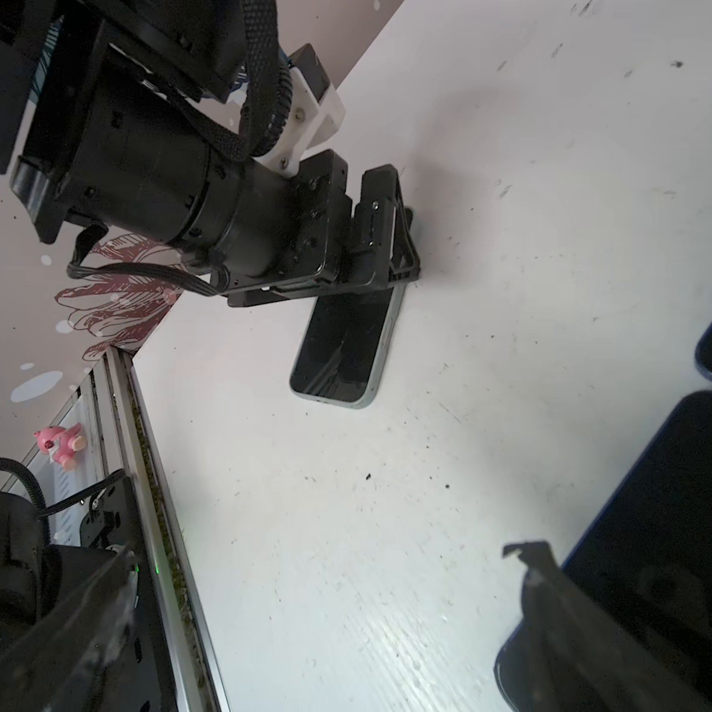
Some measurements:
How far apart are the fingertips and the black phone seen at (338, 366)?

20 centimeters from the fingertips.

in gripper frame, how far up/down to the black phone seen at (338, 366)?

It's 5 centimeters down in the gripper's frame.

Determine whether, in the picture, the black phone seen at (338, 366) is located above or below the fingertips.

In the picture, the black phone seen at (338, 366) is above the fingertips.

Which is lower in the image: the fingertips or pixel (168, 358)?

In the image, the fingertips appear lower than pixel (168, 358).

